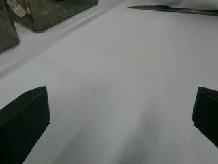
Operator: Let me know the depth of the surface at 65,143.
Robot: Approximately 0.118 m
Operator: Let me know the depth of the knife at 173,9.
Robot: Approximately 0.327 m
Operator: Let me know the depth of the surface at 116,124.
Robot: Approximately 0.135 m
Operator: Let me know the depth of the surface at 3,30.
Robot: Approximately 0.157 m
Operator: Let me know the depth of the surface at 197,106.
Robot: Approximately 0.079 m
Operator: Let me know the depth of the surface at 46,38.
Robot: Approximately 0.201 m
